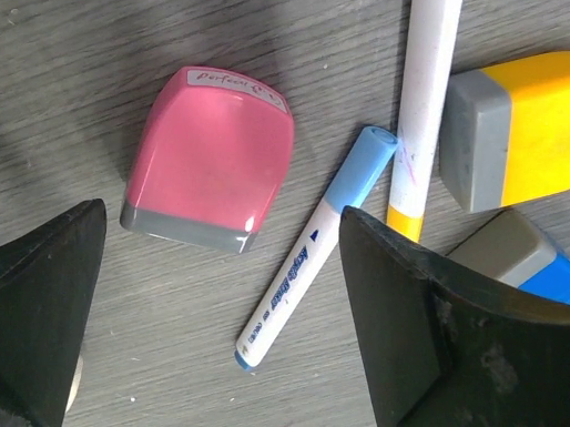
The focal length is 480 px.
Input: Turning the camera which way, left or right, would succeed in moving the yellow eraser at [543, 122] toward the centre of the frame?
Output: right
Input: Seen by the camera, which item is not farther right, the yellow-capped marker at [430, 71] or the blue-capped marker at [316, 250]?
Output: the blue-capped marker
Input: Which side of the frame, left or right, would you cut away to lose the pink eraser at [212, 161] while keeping the blue-capped marker at [316, 250]?
Output: left
Input: With pixel x growing to the right, is the gripper's x-coordinate smaller or larger than the blue eraser at [527, 255]'s in the camera image?
Output: smaller
Input: If this photo were flipped horizontally, which side of the yellow eraser at [543, 122] would the pink eraser at [212, 161] appear on, right or left?
Output: right
